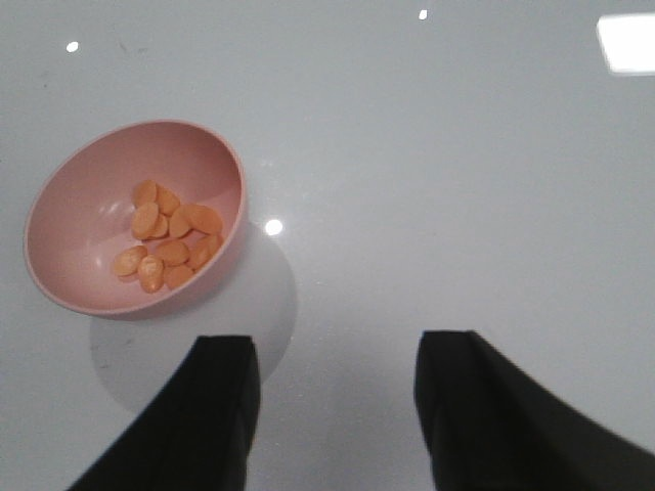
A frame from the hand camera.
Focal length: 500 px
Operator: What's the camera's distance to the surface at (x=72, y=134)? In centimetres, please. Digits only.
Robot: 41.8
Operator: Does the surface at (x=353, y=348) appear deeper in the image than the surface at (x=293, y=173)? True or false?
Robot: False
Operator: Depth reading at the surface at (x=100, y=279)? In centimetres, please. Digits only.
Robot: 33.1
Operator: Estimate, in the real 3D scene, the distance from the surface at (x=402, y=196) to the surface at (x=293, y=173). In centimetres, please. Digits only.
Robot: 8.1
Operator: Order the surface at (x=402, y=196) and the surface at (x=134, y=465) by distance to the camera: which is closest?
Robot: surface at (x=134, y=465)
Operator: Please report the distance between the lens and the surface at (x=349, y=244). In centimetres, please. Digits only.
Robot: 33.0
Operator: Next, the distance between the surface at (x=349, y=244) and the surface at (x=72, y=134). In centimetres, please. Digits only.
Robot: 25.6
